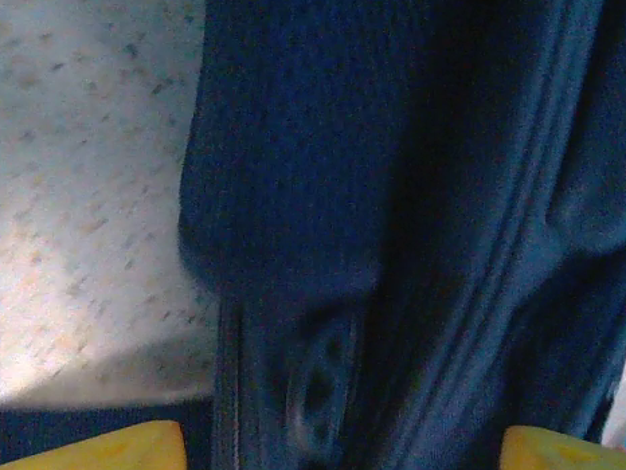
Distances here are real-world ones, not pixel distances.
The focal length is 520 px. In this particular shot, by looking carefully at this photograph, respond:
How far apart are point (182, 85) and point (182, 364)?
9.0cm

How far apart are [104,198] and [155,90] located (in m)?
0.034

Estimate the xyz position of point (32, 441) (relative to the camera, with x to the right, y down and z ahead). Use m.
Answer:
(-0.080, 0.059, 0.149)

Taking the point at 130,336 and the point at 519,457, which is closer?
the point at 519,457

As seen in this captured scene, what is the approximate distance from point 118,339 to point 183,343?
22 millimetres

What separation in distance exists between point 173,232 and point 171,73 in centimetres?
4.8

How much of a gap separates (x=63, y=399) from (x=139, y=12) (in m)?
0.112

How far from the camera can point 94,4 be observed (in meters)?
0.140

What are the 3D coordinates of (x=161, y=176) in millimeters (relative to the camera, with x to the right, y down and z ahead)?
(-45, -17, 160)

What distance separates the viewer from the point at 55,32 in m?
0.135

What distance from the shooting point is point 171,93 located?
0.517 feet

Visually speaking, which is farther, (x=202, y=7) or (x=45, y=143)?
(x=202, y=7)

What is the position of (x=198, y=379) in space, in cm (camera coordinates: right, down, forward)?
(-4.0, 5.1, 18.2)

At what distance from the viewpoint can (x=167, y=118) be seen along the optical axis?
0.158 m

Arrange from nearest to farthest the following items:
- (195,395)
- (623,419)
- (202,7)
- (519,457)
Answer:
(519,457) → (202,7) → (195,395) → (623,419)

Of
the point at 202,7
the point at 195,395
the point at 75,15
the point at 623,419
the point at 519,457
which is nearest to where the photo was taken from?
the point at 519,457

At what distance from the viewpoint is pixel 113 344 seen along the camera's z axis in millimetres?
160

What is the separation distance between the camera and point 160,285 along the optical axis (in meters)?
0.167

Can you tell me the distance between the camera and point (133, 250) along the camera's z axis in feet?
0.521

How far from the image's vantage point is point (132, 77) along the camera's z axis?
149 mm

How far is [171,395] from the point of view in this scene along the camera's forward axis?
0.177 meters

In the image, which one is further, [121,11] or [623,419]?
[623,419]

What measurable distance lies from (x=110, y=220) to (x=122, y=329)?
3.4 centimetres
